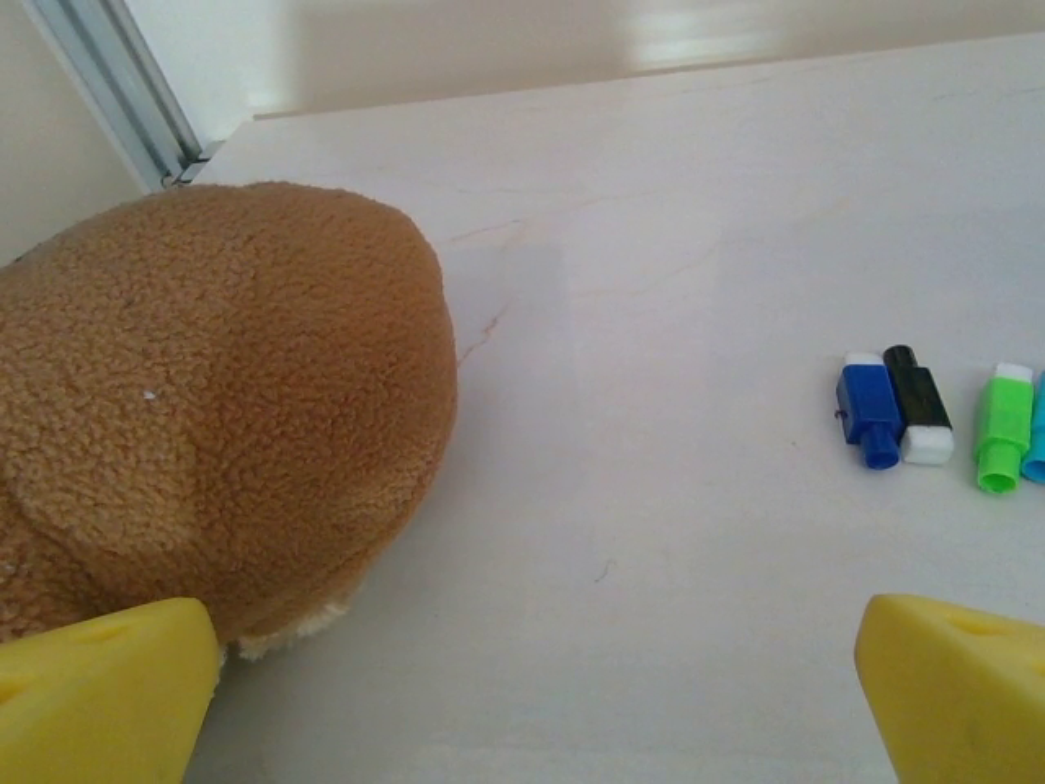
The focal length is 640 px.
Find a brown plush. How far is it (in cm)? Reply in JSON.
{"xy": [231, 368], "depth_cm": 11.8}
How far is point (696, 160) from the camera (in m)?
0.32
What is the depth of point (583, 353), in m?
0.23
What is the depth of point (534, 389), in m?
0.23
